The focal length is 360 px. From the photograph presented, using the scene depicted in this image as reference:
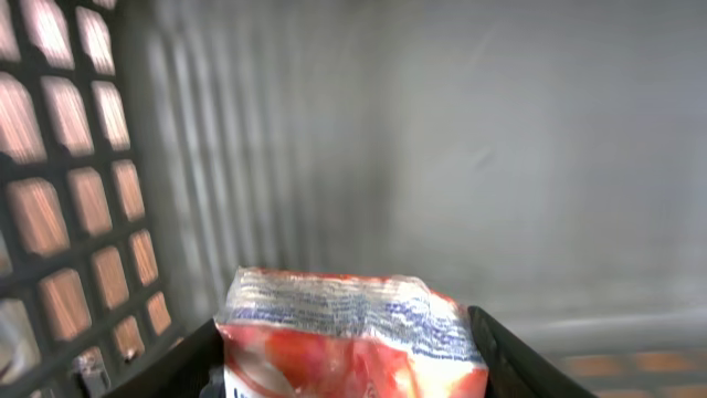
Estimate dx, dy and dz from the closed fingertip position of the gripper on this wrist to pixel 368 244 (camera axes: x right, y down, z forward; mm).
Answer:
(9, -7, 119)

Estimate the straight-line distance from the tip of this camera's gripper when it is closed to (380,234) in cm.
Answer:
12.0

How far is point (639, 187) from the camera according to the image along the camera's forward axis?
0.21 meters

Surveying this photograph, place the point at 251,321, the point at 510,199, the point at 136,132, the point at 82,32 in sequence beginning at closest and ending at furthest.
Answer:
1. the point at 251,321
2. the point at 82,32
3. the point at 136,132
4. the point at 510,199

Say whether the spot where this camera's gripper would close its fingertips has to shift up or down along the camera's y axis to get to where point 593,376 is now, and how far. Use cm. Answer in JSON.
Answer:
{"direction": "down", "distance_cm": 6.7}

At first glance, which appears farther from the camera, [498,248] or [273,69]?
[498,248]

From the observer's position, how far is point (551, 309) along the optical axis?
0.23m

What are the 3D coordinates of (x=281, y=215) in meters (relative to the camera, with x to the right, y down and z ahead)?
(-0.042, 0.009, 0.209)

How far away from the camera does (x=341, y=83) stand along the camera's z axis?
19.4 centimetres

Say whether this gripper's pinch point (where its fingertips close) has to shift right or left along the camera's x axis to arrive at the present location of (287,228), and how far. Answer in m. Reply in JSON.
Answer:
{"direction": "left", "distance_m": 0.038}

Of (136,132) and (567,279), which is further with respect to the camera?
(567,279)

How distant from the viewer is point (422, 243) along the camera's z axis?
0.707ft

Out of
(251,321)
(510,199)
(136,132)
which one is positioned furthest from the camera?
(510,199)

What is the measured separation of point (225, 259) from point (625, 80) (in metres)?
0.25

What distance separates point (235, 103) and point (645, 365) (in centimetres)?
27.5

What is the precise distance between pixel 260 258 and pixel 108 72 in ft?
0.40

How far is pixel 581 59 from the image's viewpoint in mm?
191

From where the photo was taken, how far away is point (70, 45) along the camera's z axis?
0.15 meters

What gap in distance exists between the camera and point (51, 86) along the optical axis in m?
0.14

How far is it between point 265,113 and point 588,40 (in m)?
0.18

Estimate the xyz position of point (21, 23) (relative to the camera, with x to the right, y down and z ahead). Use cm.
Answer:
(-12.4, -6.6, 13.3)

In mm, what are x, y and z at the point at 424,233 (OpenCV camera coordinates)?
(42, 20, 214)

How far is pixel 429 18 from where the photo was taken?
18.5 centimetres

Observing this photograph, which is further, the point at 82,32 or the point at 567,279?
the point at 567,279

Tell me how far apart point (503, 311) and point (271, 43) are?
20.8cm

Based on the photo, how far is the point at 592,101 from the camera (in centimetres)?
19.7

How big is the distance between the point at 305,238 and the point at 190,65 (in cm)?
11.3
